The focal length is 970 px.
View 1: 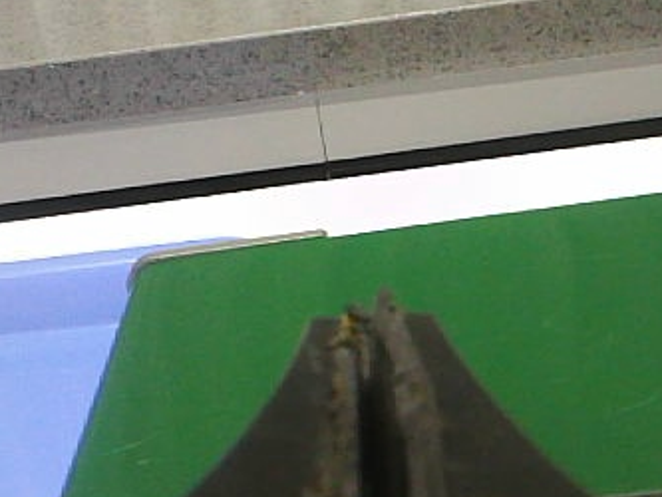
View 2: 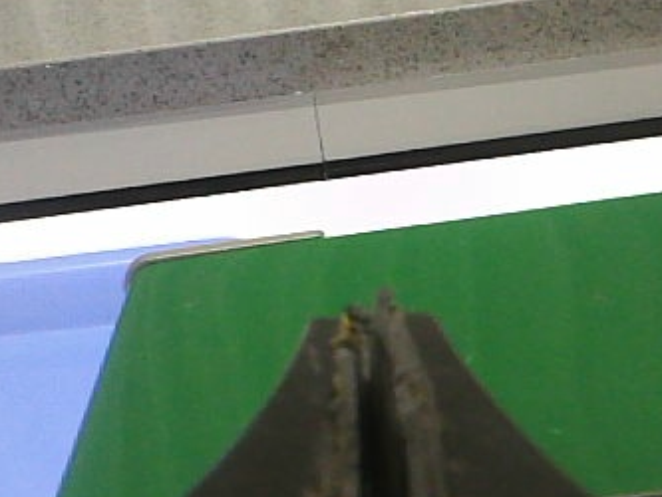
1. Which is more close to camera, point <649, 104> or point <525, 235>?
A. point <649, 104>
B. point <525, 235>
B.
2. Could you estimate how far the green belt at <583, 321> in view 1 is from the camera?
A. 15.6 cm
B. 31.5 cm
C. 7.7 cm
B.
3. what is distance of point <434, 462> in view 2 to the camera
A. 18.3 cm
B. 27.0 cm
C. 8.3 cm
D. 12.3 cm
C.
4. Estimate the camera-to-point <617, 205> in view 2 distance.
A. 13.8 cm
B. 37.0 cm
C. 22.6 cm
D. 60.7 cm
B.
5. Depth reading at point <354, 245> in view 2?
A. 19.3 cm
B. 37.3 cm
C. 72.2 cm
B.
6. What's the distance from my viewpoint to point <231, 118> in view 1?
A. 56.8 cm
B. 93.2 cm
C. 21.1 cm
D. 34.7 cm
A.
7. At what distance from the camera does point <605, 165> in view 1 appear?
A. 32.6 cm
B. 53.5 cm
B.
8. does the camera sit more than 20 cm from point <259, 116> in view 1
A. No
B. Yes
B.
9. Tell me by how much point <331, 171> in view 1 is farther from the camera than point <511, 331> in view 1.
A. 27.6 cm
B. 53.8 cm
A.
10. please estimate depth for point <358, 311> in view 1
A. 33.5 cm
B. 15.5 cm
A.
